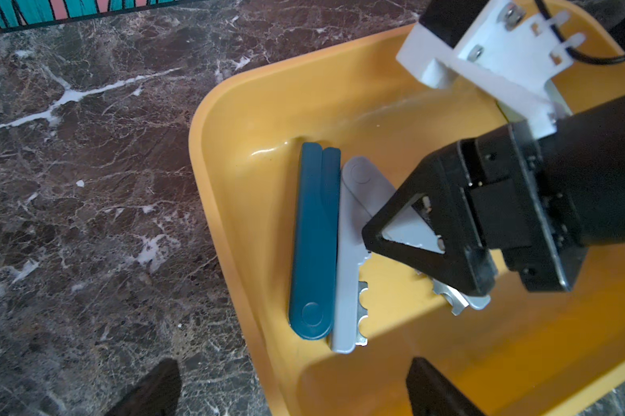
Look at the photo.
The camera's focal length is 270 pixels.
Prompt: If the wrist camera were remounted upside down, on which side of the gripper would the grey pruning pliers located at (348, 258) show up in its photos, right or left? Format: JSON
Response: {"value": "left"}

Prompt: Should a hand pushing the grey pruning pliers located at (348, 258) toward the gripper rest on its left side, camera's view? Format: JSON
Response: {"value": "no"}

